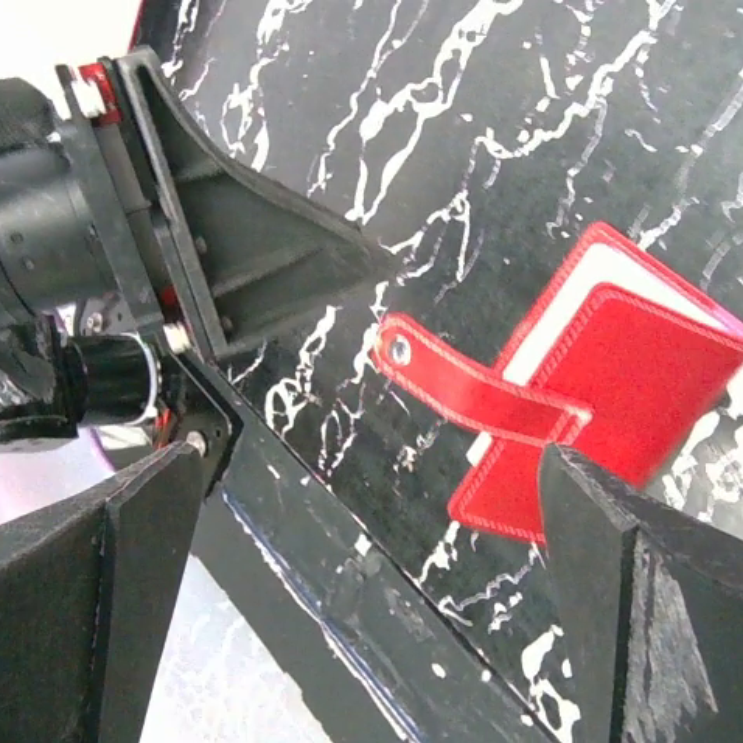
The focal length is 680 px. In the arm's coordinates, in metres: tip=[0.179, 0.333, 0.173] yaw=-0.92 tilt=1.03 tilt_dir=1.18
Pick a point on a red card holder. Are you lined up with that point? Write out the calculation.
Red card holder: at (641, 361)
Where the gripper would land if lowered vertically: (572, 421)
Offset right in the picture ≈ 0.019 m
Offset up in the picture ≈ 0.021 m
Picture right, in the arm's axes = (cos(yaw), sin(yaw)) = (cos(-0.92), sin(-0.92)) = (0.606, -0.796)
Picture up, in the arm's axes = (-sin(yaw), cos(yaw)) = (0.796, 0.606)
Move = offset right × picture right + offset up × picture up = 0.019 × (0.606, -0.796) + 0.021 × (0.796, 0.606) = (0.028, -0.002) m
Goal = tip + move = (0.179, 0.333) + (0.028, -0.002) = (0.207, 0.331) m
Distance to move = √(0.028² + (-0.002)²) = 0.028 m
Lined up (within 0.02 m)? 0.028 ≥ 0.02, so no
